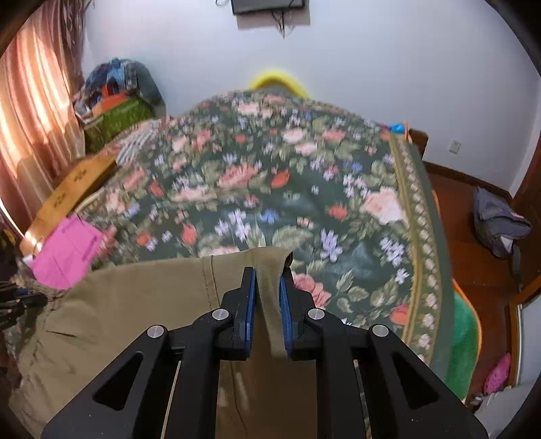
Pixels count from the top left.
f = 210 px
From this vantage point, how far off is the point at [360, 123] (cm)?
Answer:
~35.5cm
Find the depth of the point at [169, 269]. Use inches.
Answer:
~6.4in
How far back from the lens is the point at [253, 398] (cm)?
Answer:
~10.1cm
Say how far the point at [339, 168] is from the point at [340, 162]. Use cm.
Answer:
~1.4cm
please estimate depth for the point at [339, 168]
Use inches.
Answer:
~10.9in
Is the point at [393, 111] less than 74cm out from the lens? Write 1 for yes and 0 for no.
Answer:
0
